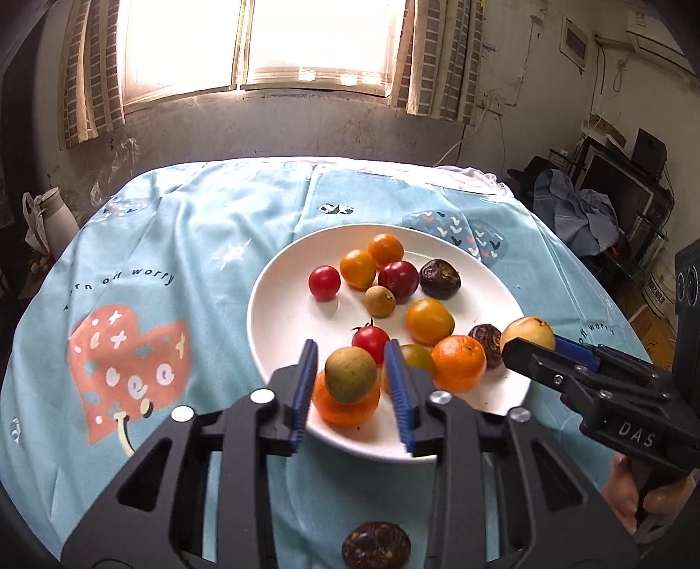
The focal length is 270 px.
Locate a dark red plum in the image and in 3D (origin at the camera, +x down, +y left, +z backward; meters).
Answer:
(398, 280), at (0.002, -0.046, -0.246)

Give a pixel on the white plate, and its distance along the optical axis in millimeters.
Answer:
(280,333), 211 millimeters

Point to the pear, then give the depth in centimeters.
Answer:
(527, 334), 13.0 centimeters

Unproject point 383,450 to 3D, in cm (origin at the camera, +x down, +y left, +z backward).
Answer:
(10.4, -2.1, -13.8)

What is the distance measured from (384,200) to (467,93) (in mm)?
701

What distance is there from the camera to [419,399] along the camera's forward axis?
0.080 meters

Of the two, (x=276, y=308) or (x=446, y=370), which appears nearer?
(x=446, y=370)

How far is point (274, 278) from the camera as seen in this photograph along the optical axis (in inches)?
9.27

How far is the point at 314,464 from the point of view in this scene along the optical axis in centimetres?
14.9

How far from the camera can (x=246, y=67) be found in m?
0.638

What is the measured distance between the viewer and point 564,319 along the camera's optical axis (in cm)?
25.9

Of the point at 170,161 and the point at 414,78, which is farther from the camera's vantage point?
the point at 170,161

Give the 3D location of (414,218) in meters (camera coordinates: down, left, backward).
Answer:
(-0.082, -0.089, -0.353)

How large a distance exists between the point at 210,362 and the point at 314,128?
37.00 inches

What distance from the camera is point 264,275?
0.229 m

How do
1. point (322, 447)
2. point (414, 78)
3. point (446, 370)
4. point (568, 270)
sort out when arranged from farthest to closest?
point (414, 78) > point (568, 270) > point (446, 370) > point (322, 447)

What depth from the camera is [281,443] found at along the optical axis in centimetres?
6.6

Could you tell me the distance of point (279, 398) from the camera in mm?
81

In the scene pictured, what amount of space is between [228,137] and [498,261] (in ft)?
3.119

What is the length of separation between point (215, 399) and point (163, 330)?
0.091 metres

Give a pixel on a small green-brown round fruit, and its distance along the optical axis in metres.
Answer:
(351, 374), 0.120 metres

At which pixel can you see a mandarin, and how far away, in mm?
(345, 409), 151 mm
